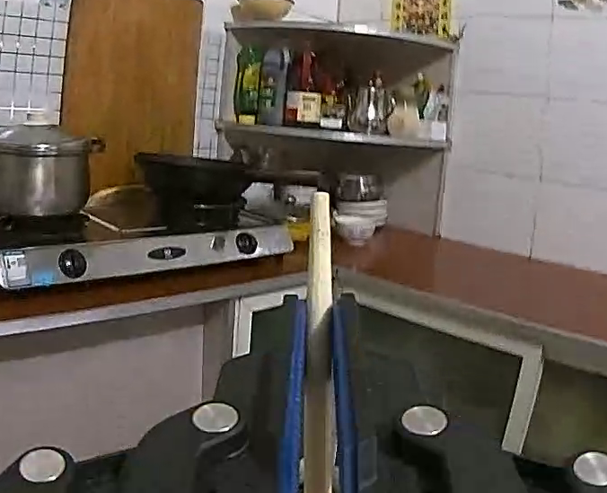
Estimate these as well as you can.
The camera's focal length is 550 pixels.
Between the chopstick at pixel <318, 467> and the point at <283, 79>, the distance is 5.3 feet.
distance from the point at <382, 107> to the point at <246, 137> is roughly 1.5 feet
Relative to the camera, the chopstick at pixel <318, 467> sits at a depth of 0.4 feet.
